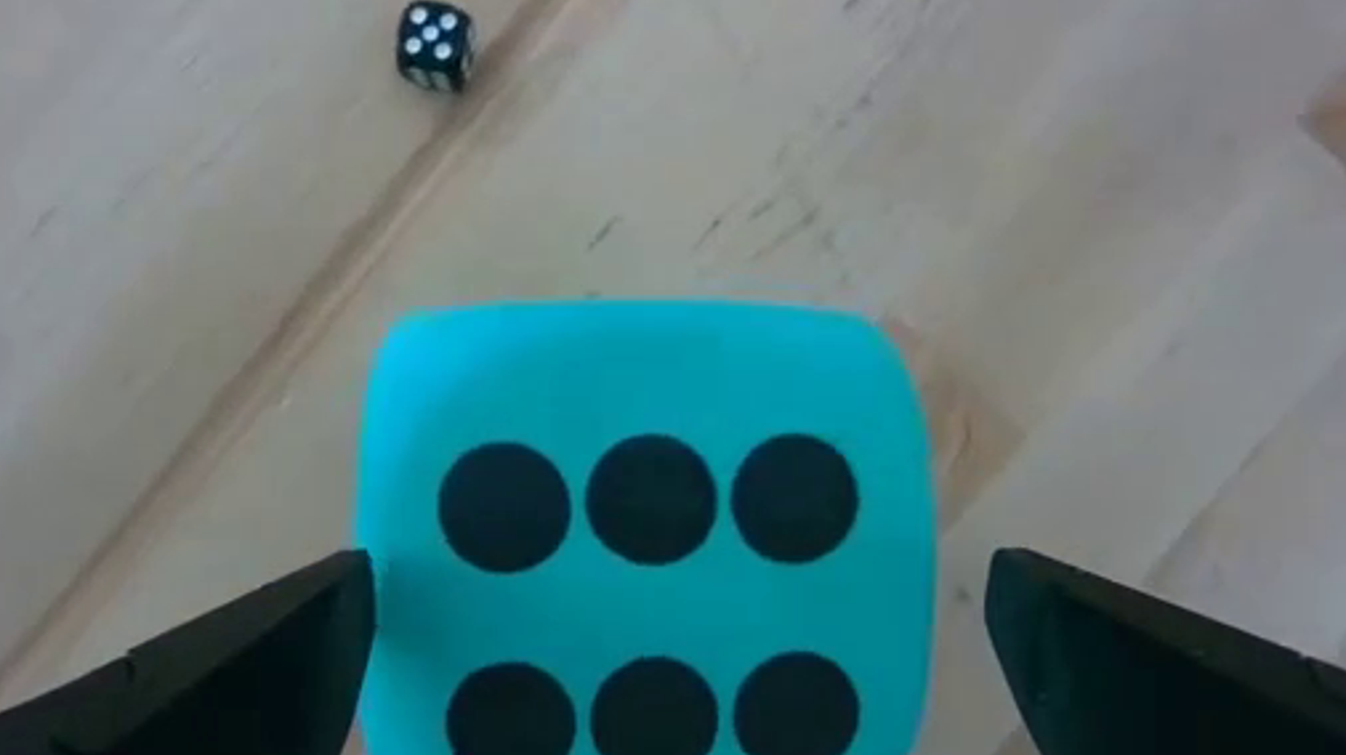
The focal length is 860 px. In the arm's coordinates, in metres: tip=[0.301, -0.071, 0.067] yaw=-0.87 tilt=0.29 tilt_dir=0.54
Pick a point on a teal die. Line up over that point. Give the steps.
Teal die: at (645, 463)
Where the gripper would land: (687, 578)
Gap right in the image ~ -0.006 m
Gap up in the image ~ 0.015 m
Image right, in the arm's axes = (cos(yaw), sin(yaw)) = (cos(-0.87), sin(-0.87)) = (0.645, -0.764)
Image up, in the arm's axes = (-sin(yaw), cos(yaw)) = (0.764, 0.645)
Move = gap right * image right + gap up * image up = -0.006 * (0.645, -0.764) + 0.015 * (0.764, 0.645) = (0.008, 0.014) m
New position = tip + move = (0.301, -0.071) + (0.008, 0.014) = (0.309, -0.057) m
Length of the move = sqrt(0.008**2 + 0.014**2) = 0.016 m
Lined up already (within 0.02 m)? 0.016 < 0.02, so yes
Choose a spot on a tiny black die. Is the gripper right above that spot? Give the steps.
Tiny black die: at (437, 33)
Where the gripper would land: (687, 578)
Gap right in the image ~ -0.041 m
Gap up in the image ~ 0.094 m
Image right, in the arm's axes = (cos(yaw), sin(yaw)) = (cos(-0.87), sin(-0.87)) = (0.645, -0.764)
Image up, in the arm's axes = (-sin(yaw), cos(yaw)) = (0.764, 0.645)
Move = gap right * image right + gap up * image up = -0.041 * (0.645, -0.764) + 0.094 * (0.764, 0.645) = (0.045, 0.092) m
New position = tip + move = (0.301, -0.071) + (0.045, 0.092) = (0.346, 0.021) m
Length of the move = sqrt(0.045**2 + 0.092**2) = 0.102 m
Lined up (within 0.02 m)? 0.102 >= 0.02, so no
